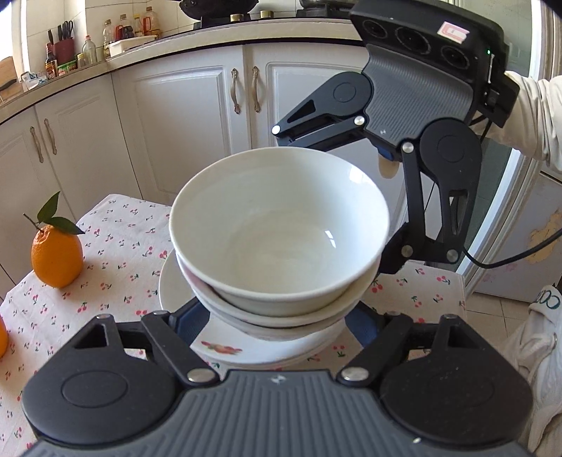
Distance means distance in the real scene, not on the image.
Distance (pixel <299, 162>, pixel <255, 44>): 25.7 inches
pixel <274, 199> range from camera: 6.5 inches
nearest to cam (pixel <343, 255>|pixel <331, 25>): pixel <343, 255>
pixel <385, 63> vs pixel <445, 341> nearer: pixel <445, 341>
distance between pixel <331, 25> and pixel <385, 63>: 19.2 inches
